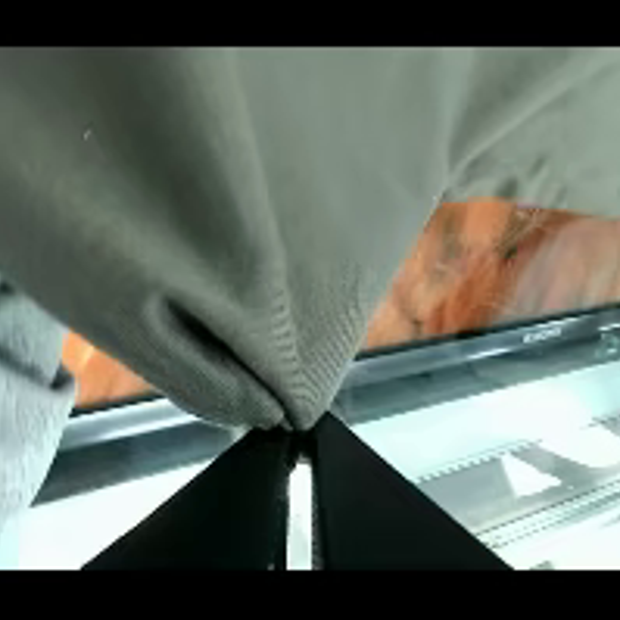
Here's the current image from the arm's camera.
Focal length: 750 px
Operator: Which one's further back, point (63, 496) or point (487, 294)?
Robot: point (487, 294)
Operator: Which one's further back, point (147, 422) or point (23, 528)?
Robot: point (147, 422)
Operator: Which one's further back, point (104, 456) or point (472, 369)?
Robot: point (472, 369)
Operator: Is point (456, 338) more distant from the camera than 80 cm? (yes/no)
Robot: no
